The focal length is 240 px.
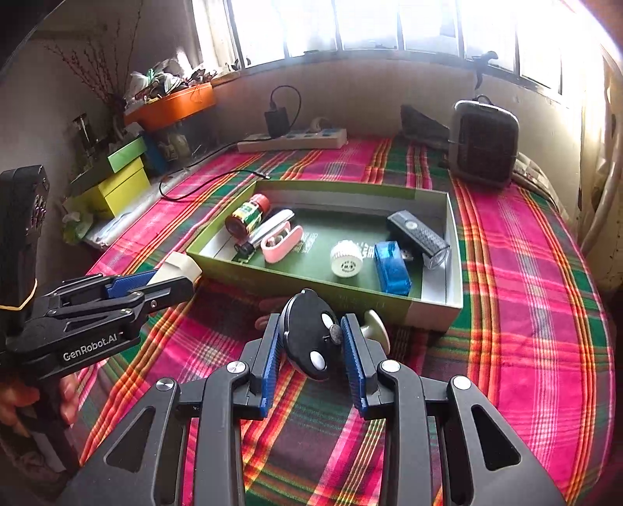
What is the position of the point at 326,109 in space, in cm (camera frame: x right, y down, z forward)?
(4.0, -36.9, 49.7)

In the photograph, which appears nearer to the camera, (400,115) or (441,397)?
(441,397)

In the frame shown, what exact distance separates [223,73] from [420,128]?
56.7cm

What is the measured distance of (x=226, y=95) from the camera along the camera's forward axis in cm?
54.2

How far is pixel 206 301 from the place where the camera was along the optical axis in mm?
214

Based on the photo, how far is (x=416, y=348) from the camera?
0.510 feet

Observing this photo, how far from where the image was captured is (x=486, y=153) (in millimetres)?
262

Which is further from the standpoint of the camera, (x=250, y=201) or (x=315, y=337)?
(x=250, y=201)

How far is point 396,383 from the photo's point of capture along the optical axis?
2.72 inches

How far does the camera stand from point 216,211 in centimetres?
33.4

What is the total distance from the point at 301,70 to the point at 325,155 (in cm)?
26.4

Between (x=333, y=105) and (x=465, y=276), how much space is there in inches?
19.40

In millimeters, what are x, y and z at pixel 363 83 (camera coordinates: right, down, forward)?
(120, -401, 420)

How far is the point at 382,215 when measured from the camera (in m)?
0.264

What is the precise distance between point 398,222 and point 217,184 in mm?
342

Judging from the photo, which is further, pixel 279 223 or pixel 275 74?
pixel 275 74

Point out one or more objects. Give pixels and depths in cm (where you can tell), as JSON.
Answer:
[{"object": "black key fob", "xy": [310, 335], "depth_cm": 10.7}, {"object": "green box", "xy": [432, 306], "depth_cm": 14.2}, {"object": "plaid cloth", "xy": [526, 292]}]

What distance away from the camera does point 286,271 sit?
22.5 centimetres
